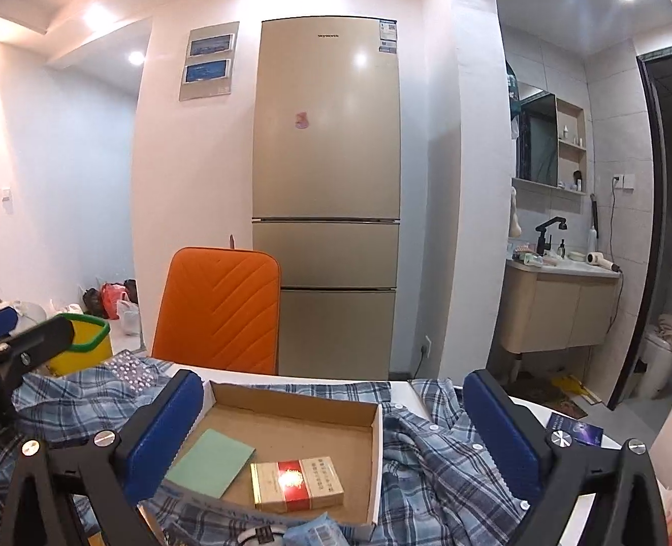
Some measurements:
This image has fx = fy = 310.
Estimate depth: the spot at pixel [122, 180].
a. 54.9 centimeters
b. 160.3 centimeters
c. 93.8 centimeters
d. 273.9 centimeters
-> d
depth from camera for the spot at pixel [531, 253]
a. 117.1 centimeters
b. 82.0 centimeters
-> a
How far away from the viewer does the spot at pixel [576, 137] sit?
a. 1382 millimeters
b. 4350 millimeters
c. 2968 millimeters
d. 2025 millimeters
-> a
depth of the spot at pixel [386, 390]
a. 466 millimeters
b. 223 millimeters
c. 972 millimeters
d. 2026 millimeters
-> a
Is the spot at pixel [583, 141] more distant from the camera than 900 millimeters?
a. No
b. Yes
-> b
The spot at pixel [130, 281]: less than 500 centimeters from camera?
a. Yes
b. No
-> a
